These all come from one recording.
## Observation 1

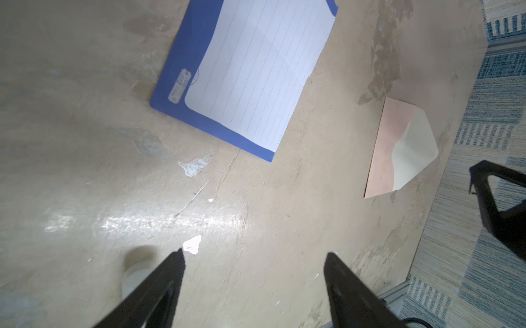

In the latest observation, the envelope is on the right.
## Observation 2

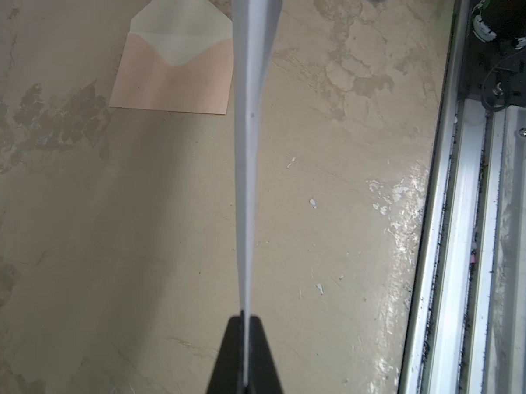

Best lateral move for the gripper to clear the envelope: right.
